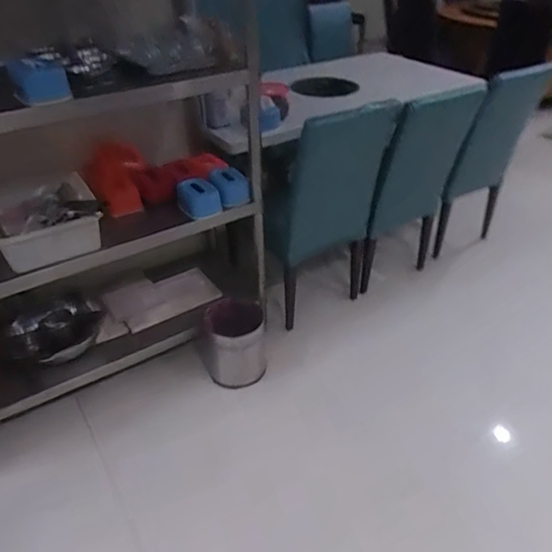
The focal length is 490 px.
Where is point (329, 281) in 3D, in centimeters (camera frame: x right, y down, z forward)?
(21.8, 2.3, 199.4)

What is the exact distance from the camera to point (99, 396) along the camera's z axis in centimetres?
160.9

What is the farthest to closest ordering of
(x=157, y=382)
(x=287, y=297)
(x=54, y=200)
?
(x=287, y=297) > (x=157, y=382) > (x=54, y=200)

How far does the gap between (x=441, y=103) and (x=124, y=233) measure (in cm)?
108.6

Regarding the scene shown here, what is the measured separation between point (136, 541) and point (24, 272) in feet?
2.77

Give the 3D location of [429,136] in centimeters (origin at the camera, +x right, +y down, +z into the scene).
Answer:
(53.6, -48.8, 171.8)

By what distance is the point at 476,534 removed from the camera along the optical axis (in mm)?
1524

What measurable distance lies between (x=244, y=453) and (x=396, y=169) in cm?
115.1

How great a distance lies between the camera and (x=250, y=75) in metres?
1.33

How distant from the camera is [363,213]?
1.84 m

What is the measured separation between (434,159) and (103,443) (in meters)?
1.52

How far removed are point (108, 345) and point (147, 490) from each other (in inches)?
18.58

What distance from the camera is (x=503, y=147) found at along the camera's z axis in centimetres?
191.0

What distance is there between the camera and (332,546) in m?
1.46

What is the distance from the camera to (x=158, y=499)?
60.19 inches

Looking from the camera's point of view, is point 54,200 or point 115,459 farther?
point 115,459

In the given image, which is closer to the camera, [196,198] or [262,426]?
[196,198]

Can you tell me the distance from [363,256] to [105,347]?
102.4 centimetres

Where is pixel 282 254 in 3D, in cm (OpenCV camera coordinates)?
(2.5, -8.6, 191.9)

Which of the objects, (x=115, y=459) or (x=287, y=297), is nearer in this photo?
(x=115, y=459)

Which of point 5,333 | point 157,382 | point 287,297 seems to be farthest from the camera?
point 287,297

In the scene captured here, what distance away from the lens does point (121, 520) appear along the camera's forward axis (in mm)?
1464

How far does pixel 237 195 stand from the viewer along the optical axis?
151.0 centimetres
